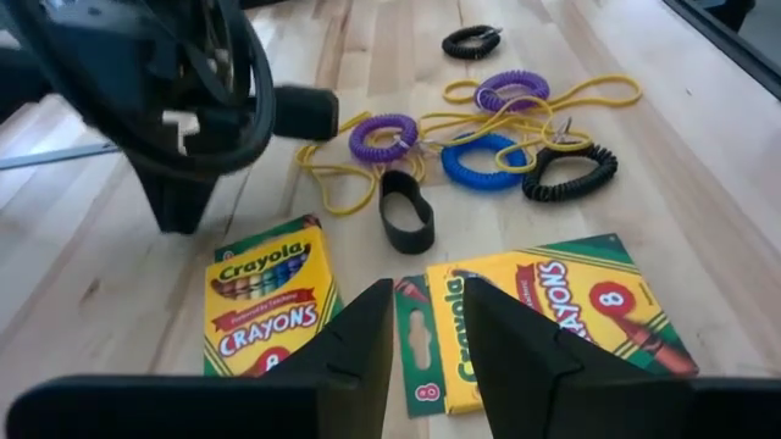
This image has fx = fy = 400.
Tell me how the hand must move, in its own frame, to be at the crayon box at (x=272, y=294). 7.5 cm to the left, 5.2 cm down, 8.9 cm forward.
